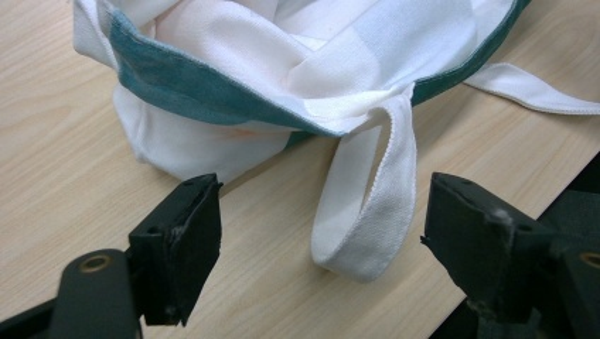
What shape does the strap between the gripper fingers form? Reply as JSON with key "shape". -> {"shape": "loop"}
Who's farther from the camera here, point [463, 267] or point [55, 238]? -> point [55, 238]
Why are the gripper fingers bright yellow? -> The gripper fingers are black, not bright yellow.
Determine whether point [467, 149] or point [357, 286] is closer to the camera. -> point [357, 286]
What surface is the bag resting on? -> It is resting on a light wood-grain tabletop.
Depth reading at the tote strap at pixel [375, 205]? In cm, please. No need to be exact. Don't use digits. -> twelve centimetres
